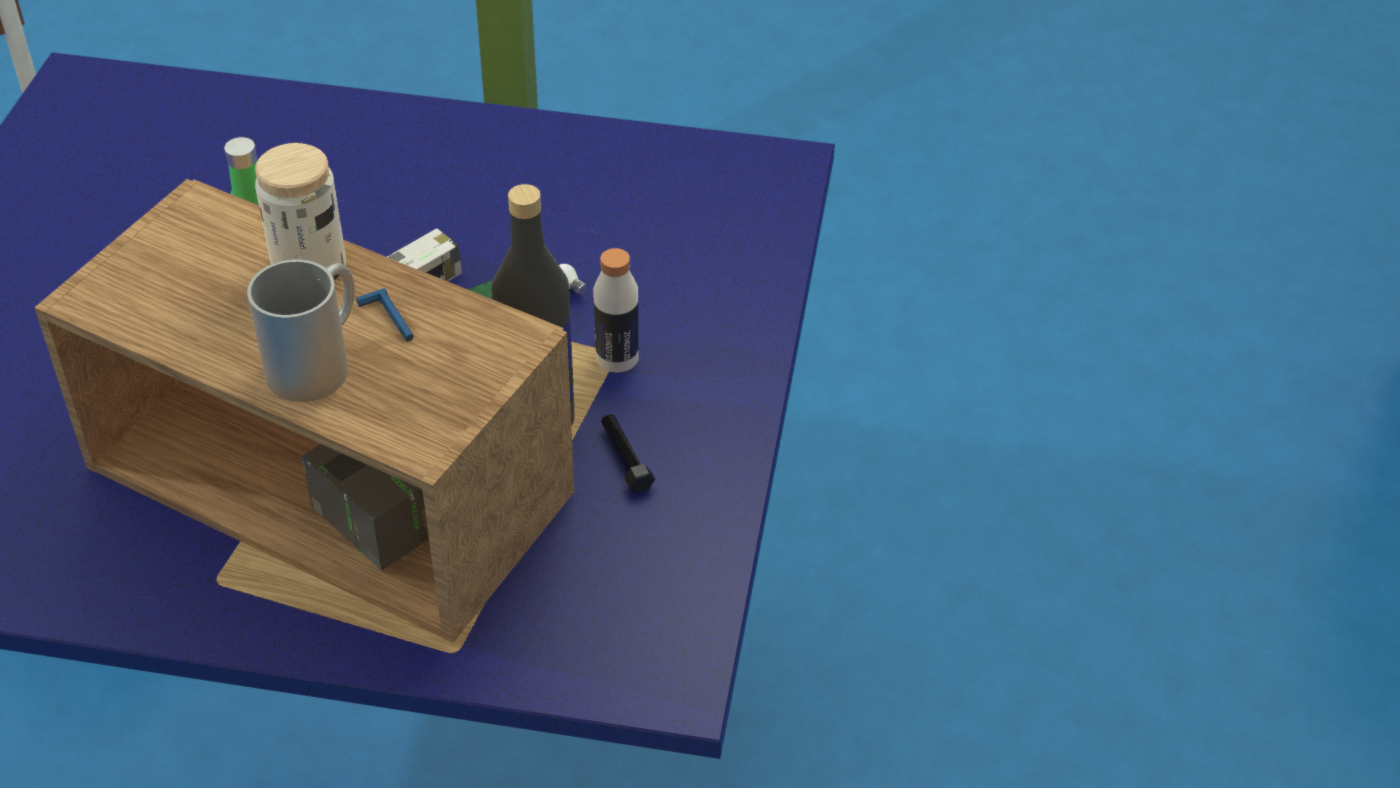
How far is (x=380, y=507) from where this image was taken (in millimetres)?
1760

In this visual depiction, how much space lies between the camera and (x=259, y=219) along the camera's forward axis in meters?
1.840

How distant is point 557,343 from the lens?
1725 millimetres

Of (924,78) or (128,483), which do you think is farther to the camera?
(924,78)

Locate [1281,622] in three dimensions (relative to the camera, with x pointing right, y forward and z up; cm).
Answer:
(92.0, 295.7, -36.2)

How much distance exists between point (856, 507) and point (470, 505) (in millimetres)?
1505

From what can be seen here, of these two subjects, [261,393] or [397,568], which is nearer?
[261,393]

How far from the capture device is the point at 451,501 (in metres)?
1.644

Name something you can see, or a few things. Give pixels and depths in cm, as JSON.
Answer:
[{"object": "bolt", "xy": [635, 470], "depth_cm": 188.3}, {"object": "bottle", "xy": [616, 313], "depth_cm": 195.3}]

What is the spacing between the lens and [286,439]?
6.305 feet

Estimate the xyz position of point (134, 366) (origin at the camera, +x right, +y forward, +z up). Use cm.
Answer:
(-57.4, 189.6, 2.8)

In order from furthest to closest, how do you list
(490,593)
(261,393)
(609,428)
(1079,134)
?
(1079,134)
(609,428)
(490,593)
(261,393)

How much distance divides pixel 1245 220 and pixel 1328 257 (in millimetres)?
174

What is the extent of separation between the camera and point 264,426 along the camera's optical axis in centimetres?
193.4

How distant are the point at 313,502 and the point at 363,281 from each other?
23.3 centimetres

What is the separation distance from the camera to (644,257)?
214.7cm

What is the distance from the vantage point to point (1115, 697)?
9.353 ft

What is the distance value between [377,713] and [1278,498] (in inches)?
60.03
